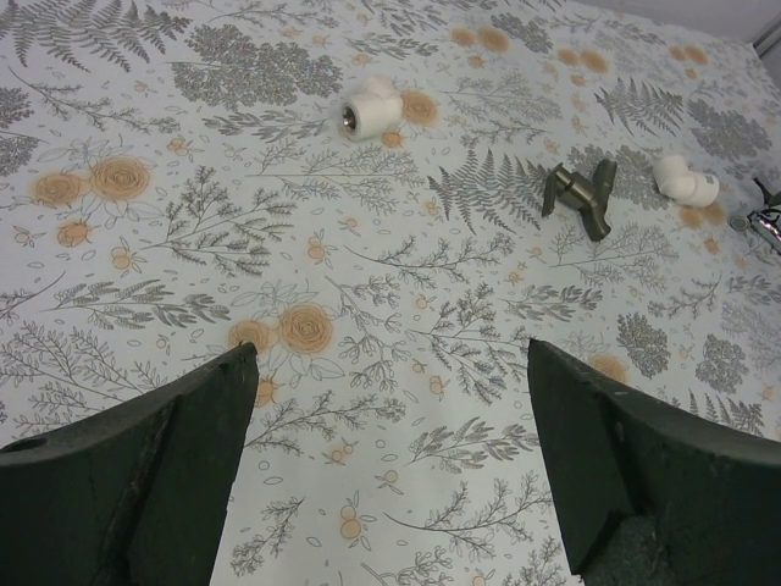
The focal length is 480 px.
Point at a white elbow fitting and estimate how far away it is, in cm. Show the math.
Pixel: (696, 189)
Edge pixels: (656, 165), (713, 200)
Apparent size = sqrt((713 - 656)^2 + (200 - 165)^2) = 67 px
Physical size ≈ 7.2 cm
Distance from the camera = focal length * physical size / apparent size = 480 * 7.2 / 67 = 51.6 cm
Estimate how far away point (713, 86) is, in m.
0.679
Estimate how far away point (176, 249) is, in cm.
34.9
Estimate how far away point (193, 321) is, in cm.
33.1
